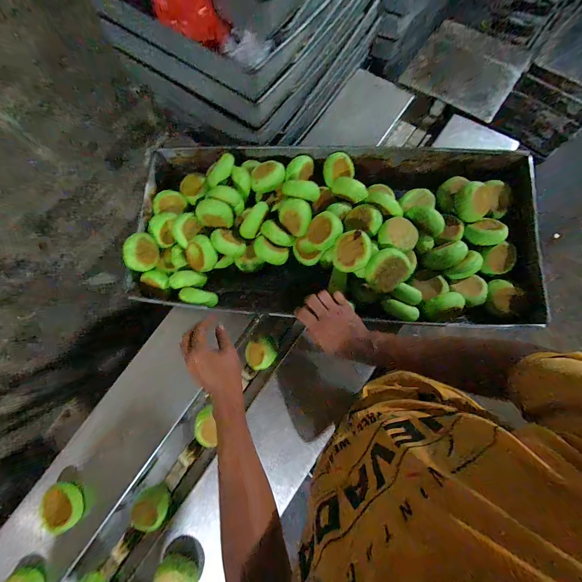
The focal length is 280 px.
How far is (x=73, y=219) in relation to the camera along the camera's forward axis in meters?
0.824

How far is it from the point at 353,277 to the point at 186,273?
0.347m

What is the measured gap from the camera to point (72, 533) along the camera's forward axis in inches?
21.73

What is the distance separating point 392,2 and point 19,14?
35.28 inches

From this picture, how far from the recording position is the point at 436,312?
530 mm

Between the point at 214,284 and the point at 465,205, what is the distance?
0.554 m

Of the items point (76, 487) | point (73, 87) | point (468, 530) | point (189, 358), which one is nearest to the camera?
point (468, 530)

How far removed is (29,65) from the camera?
58.4 centimetres

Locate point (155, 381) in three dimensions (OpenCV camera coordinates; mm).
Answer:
(-335, 223, 682)

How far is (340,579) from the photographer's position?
0.230m

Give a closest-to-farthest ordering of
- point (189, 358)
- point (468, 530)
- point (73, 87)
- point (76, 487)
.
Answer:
point (468, 530)
point (189, 358)
point (76, 487)
point (73, 87)

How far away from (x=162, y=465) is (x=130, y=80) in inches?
36.01

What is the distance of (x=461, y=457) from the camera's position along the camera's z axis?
9.05 inches

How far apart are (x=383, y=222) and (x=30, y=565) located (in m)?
0.951

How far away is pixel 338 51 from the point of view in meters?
0.689

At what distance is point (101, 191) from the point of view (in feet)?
2.659

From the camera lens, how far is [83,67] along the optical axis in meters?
0.639

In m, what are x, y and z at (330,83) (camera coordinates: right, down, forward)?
(0.108, -0.561, 0.747)

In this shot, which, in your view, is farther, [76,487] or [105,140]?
[105,140]

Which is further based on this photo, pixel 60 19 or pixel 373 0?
pixel 373 0

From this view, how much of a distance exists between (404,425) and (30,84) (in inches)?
38.52

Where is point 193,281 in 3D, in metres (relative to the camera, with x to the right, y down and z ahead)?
(-0.206, -0.019, 0.584)
